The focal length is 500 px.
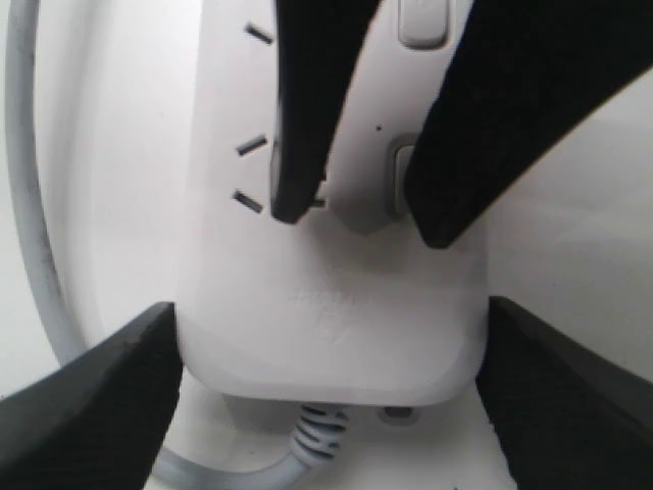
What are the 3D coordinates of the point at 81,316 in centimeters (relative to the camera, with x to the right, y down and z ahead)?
(-6.7, 2.6, 14.0)

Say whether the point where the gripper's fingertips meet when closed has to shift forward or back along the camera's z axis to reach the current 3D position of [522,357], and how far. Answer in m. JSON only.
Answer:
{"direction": "back", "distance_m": 0.028}

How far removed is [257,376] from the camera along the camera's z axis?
10.7 centimetres

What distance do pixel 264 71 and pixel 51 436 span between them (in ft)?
0.281

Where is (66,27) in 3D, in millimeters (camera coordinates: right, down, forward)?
(-78, -59, 153)

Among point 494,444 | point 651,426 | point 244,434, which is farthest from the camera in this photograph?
point 244,434

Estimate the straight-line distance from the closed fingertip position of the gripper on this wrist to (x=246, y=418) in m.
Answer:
0.033

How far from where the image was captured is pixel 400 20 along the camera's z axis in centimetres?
11.9

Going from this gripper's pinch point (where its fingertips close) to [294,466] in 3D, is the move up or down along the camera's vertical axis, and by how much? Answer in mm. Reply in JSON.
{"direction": "down", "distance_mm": 26}

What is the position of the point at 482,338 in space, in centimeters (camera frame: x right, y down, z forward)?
(3.3, 2.4, 10.5)

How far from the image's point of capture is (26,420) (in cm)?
6.9

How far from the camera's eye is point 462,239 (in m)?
0.111

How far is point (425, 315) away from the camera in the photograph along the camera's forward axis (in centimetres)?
10.7

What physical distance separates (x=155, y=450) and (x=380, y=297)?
53 mm

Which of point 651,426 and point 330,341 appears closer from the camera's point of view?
point 651,426

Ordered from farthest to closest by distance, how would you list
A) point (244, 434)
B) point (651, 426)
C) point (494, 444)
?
point (244, 434) > point (494, 444) > point (651, 426)

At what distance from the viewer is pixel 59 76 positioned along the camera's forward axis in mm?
151

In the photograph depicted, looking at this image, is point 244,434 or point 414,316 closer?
point 414,316

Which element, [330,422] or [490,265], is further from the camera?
[490,265]

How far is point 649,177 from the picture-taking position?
140 millimetres

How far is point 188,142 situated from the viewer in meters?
0.146

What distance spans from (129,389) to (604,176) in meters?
0.130

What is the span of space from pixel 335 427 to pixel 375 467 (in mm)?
23

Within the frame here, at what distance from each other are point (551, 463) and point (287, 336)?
54 mm

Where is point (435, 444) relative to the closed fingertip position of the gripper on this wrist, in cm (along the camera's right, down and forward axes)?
(2.7, 2.6, 1.1)

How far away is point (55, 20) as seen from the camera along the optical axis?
154 mm

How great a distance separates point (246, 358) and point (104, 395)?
34 millimetres
